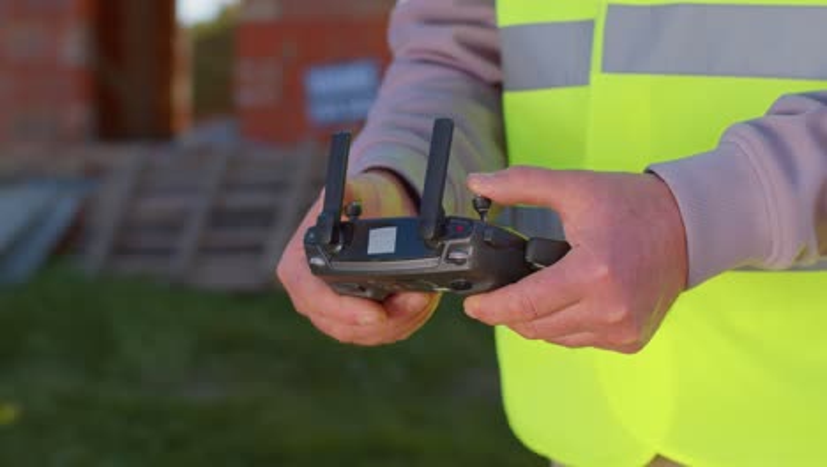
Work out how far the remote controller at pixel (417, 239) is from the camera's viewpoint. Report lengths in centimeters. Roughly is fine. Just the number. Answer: 128
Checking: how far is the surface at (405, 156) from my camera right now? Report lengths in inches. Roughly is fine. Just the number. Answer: 55
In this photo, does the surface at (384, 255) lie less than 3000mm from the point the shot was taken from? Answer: yes
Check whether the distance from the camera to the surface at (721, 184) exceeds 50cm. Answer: yes
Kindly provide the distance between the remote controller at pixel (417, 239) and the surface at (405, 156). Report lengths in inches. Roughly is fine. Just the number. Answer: 5
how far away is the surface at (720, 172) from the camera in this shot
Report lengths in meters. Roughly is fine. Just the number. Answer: 1.28
